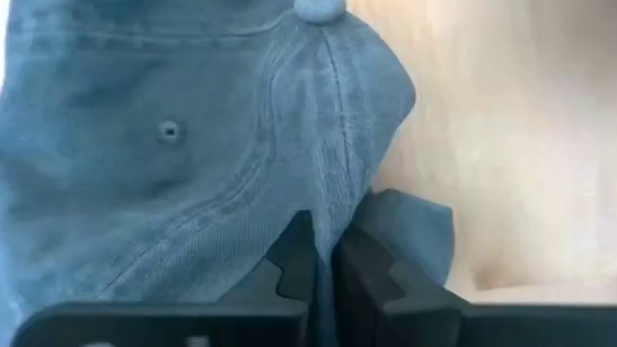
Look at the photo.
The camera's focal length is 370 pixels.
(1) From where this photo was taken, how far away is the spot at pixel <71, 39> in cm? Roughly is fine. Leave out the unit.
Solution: 12
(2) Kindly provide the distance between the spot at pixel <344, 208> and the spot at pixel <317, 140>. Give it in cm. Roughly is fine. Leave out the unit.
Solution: 2
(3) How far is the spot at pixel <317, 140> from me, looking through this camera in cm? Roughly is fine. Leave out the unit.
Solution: 11
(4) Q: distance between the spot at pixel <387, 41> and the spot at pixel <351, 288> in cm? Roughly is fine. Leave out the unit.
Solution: 10
